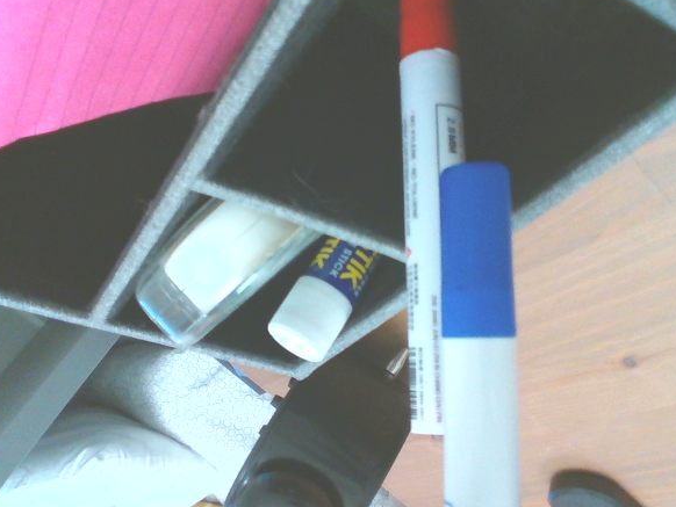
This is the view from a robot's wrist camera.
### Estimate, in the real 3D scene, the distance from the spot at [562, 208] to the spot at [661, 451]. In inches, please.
Somewhere around 5.8 in.

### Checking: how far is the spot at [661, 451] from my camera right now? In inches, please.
Close to 12.9 in.

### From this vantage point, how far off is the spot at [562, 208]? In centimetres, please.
The camera is 25.4 cm from the spot at [562, 208].

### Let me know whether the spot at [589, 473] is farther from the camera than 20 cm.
Yes.

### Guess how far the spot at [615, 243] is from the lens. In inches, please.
10.1 in.

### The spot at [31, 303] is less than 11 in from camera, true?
Yes.

